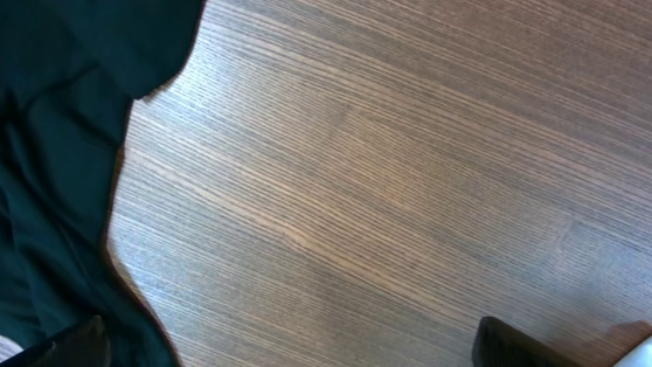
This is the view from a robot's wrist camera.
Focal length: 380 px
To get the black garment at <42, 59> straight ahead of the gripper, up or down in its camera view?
up
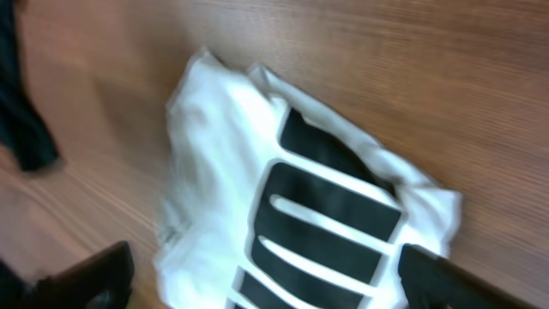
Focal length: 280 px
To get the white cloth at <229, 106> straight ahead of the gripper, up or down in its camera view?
up
